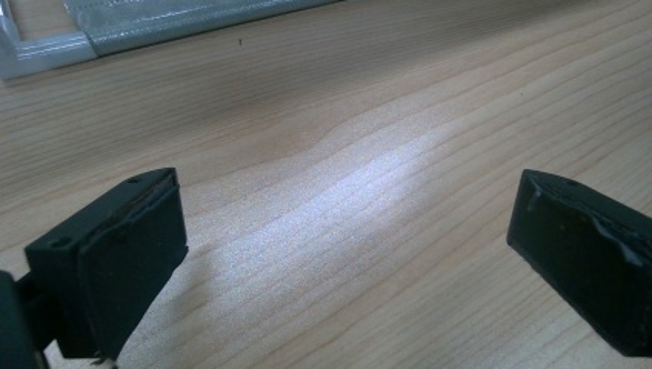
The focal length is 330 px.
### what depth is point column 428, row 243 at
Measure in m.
Approx. 0.130 m

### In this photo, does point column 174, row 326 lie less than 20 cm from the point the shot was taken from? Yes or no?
Yes

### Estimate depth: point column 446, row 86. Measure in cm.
Approx. 17.3 cm

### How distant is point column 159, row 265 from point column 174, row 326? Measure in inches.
Approx. 1.4 in

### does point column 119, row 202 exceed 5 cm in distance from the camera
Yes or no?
Yes

